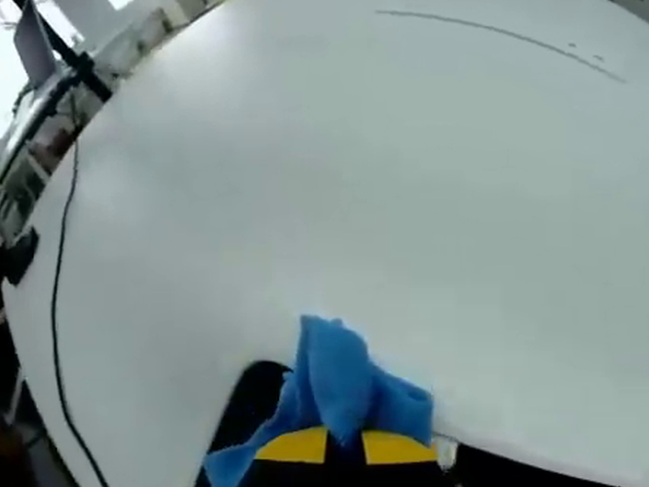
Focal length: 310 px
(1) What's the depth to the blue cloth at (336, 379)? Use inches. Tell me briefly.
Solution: Maybe 4.2 inches.
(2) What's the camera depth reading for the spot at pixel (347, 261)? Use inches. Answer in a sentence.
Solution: It's 6.2 inches away.
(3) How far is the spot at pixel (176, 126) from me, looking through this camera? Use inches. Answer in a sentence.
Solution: The camera is 10.8 inches from the spot at pixel (176, 126).
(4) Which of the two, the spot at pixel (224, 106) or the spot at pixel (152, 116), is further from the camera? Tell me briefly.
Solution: The spot at pixel (152, 116), by depth.
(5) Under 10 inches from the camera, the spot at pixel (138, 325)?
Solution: Yes
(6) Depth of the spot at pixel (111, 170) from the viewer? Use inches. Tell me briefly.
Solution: 11.3 inches from the camera.
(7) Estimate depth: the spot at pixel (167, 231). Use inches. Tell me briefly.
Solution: Close to 8.1 inches.
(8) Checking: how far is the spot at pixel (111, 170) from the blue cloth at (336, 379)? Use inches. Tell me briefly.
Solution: About 13.3 inches.
